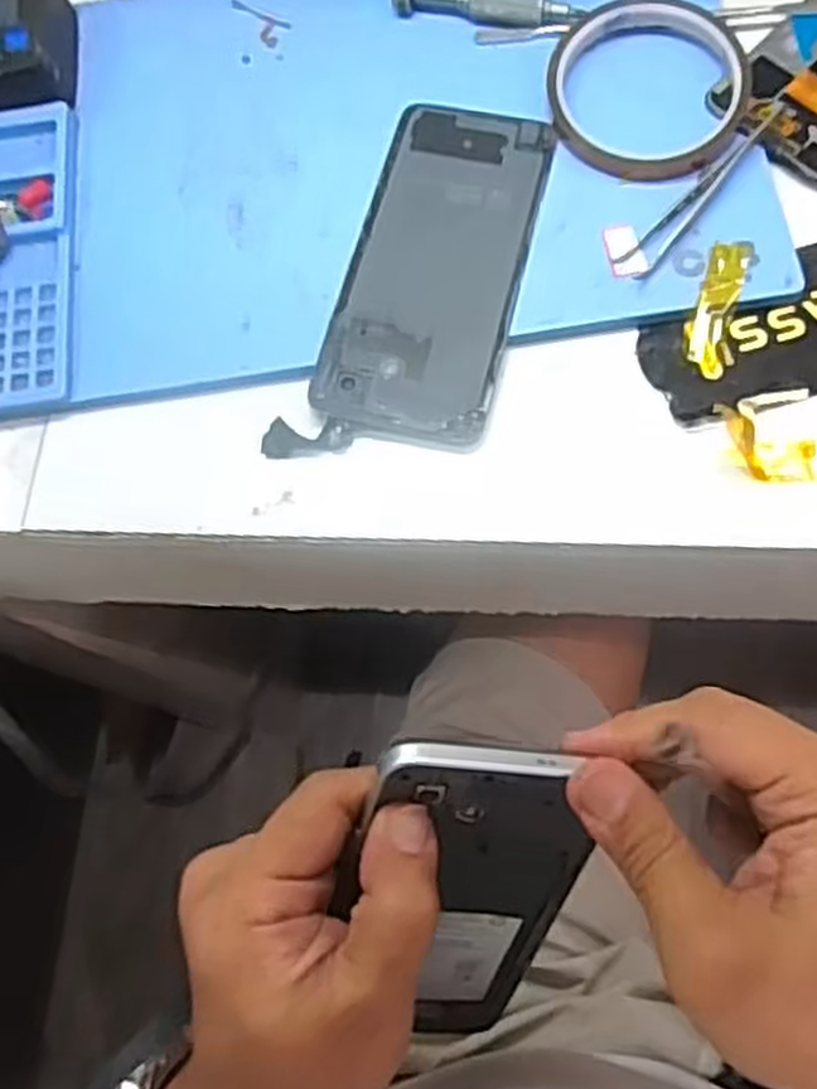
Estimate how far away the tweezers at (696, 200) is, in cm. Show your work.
Opposite edges: (607, 258), (784, 112)
Actual span parallel to the image plane: about 10.0 cm
Apparent span = sqrt((784 - 607)^2 + (258 - 112)^2) = 229 px
Focal length: about 960 px
Distance from the camera = focal length * actual span / apparent span = 960 * 10.0 / 229 = 41.9 cm
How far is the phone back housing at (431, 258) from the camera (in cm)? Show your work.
Opposite edges: (471, 110), (387, 439)
Actual span parallel to the image plane: about 14.7 cm
Apparent span = sqrt((471 - 387)^2 + (439 - 110)^2) = 340 px
Distance from the camera = focal length * actual span / apparent span = 960 * 14.7 / 340 = 41.5 cm
